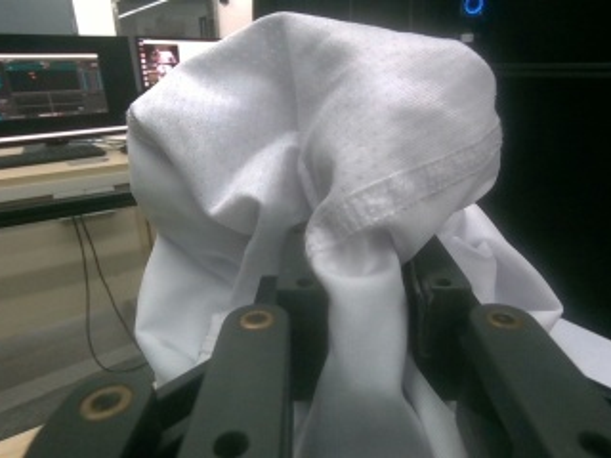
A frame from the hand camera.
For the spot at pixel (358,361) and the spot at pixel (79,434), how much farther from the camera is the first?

About 28 mm.

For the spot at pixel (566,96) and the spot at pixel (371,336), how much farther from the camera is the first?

About 996 mm.

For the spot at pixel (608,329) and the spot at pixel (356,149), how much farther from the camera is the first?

About 971 mm.

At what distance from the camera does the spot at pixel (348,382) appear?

About 81 mm.

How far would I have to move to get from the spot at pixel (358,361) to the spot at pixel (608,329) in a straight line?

About 1271 mm.

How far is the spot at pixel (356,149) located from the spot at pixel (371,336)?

About 37 mm.

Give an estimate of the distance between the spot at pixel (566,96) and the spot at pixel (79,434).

About 1310 mm.

